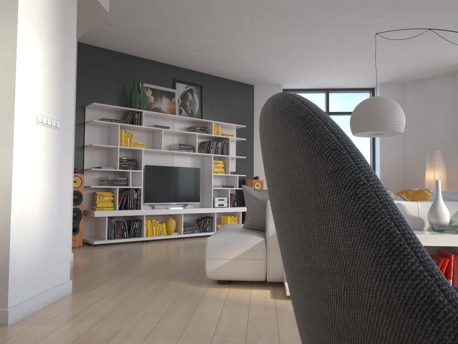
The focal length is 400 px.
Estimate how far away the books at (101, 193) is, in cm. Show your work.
Edge pixels: (93, 193), (112, 193)
True size ≈ 28.4 cm
Size in pixels = 112 − 93 = 19 px
Distance = focal length × true size ÷ size in pixels = 400 × 28.4 ÷ 19 = 597.9 cm
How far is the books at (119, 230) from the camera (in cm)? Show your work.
Edge pixels: (118, 221), (119, 238)
True size ≈ 25.8 cm
Size in pixels = √((119 − 118)² + (238 − 221)²) = 17 px
Distance = focal length × true size ÷ size in pixels = 400 × 25.8 ÷ 17 = 607.1 cm
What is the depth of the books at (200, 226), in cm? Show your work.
Edge pixels: (199, 218), (202, 232)
True size ≈ 24.7 cm
Size in pixels = √((202 − 199)² + (232 − 218)²) = 14 px
Distance = focal length × true size ÷ size in pixels = 400 × 24.7 ÷ 14 = 705.7 cm
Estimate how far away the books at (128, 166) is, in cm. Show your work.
Edge pixels: (119, 166), (137, 166)
True size ≈ 28.2 cm
Size in pixels = 137 − 119 = 18 px
Distance = focal length × true size ÷ size in pixels = 400 × 28.2 ÷ 18 = 626.7 cm
